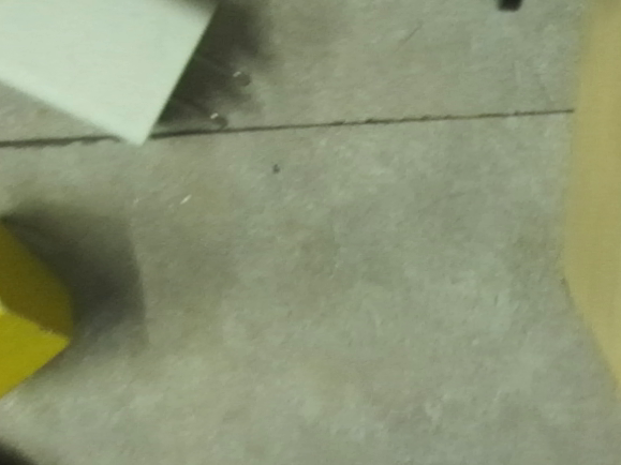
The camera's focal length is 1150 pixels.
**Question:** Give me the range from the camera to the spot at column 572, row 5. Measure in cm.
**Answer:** Roughly 31.9 cm.

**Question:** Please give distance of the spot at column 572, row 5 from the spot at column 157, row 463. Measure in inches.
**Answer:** I get 7.1 in.

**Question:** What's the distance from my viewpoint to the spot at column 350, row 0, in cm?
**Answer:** Looks like 31.7 cm.

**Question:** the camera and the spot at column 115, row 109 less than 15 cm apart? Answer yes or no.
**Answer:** No

